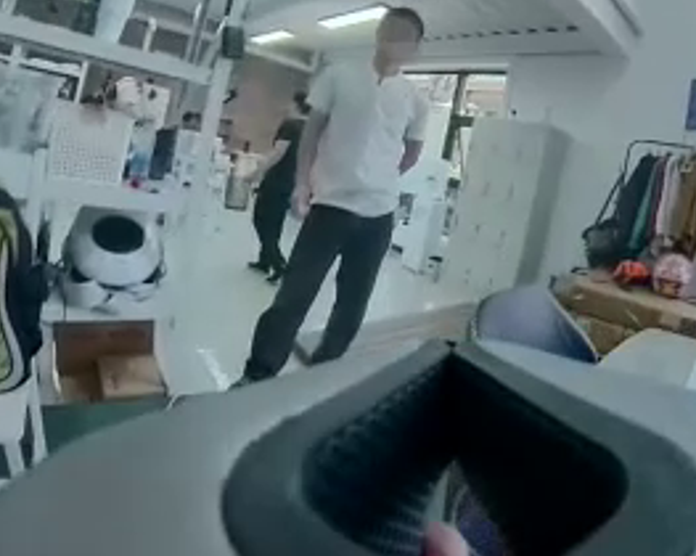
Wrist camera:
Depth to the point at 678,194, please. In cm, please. Estimated at 209cm.
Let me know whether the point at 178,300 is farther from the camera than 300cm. Nope.
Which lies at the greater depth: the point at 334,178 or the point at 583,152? The point at 583,152, it's more distant.
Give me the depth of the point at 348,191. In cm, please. Around 143cm.
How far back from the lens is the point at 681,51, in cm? Roughly 214cm from the viewpoint.
